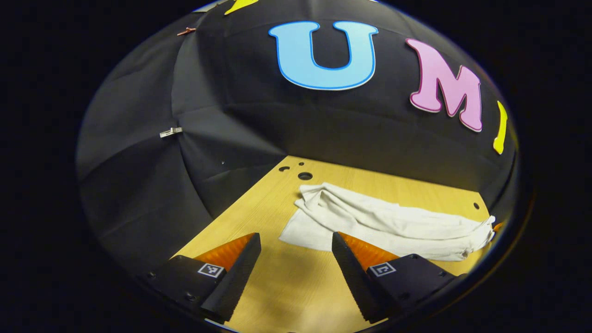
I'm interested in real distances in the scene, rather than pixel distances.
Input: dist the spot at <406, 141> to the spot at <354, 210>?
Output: 0.315 meters
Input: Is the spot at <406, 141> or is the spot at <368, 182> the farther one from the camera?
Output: Probably the spot at <368, 182>.
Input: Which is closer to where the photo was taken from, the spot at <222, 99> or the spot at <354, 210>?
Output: That's the spot at <354, 210>.
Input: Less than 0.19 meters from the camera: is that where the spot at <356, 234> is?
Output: No
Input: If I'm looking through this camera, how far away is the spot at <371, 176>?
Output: 0.524 meters.
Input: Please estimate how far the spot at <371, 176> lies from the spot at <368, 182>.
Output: Around 0.046 meters, point to point.
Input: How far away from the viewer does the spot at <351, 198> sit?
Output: 0.355 meters, roughly.
